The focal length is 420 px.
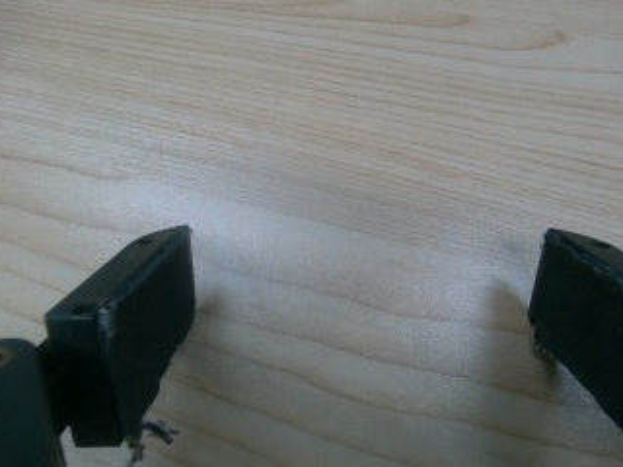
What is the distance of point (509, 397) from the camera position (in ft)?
0.30

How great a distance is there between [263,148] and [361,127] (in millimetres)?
30

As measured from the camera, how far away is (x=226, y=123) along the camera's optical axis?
0.425 ft

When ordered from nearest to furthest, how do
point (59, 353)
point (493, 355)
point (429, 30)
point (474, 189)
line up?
point (59, 353)
point (493, 355)
point (474, 189)
point (429, 30)

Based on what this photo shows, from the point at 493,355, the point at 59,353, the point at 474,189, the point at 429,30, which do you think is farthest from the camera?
the point at 429,30

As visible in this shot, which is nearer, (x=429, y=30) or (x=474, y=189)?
(x=474, y=189)

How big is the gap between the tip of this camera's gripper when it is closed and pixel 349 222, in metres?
0.009

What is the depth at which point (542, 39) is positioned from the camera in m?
0.14

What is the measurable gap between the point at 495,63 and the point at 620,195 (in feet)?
0.19

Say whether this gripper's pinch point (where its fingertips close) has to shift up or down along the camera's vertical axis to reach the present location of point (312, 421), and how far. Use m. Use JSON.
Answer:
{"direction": "down", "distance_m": 0.034}

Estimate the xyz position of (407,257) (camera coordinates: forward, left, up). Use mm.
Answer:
(107, -25, -6)

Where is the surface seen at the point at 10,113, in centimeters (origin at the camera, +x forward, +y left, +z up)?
(13.3, 9.4, 3.8)

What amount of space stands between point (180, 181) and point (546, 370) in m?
0.10

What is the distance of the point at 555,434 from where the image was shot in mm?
87

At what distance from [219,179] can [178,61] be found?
52 mm

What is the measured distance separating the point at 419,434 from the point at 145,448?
2.26 inches

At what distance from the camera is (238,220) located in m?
0.11

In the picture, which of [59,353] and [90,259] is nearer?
[59,353]

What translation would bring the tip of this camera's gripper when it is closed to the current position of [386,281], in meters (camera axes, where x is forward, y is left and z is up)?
(-0.008, -0.007, -0.005)

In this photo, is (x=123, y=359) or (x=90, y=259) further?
(x=90, y=259)

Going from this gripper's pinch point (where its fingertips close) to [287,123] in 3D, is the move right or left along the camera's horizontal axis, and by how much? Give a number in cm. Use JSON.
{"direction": "left", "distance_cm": 1.9}

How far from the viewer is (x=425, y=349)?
9.6cm

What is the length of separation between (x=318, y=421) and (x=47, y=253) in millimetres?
80

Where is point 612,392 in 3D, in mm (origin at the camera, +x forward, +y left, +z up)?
(67, -49, -26)

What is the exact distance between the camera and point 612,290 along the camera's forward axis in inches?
2.60

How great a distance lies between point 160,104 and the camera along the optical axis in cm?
13.4

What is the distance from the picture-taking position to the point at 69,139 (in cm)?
12.8
